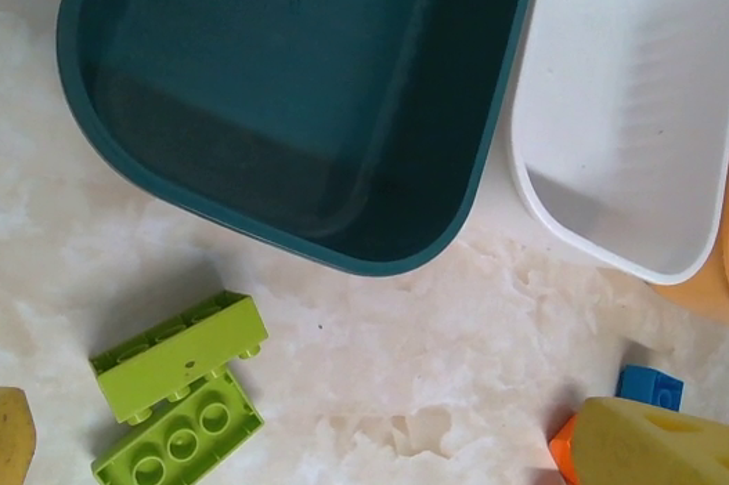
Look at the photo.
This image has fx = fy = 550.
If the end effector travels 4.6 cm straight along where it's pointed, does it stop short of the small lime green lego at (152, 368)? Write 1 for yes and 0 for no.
1
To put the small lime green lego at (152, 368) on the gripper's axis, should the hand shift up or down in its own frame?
down
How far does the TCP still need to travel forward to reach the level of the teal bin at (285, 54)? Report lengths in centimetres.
19.7 cm
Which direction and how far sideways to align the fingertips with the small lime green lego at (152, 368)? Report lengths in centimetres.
5.4 cm to the left
